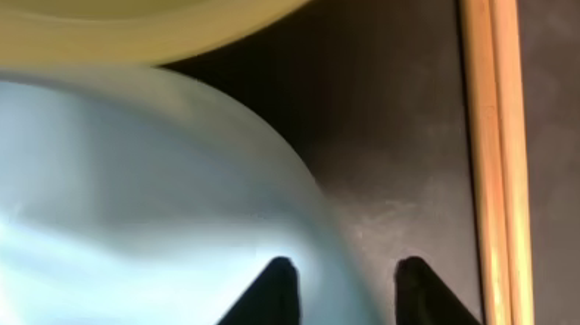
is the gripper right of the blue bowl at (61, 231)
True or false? true
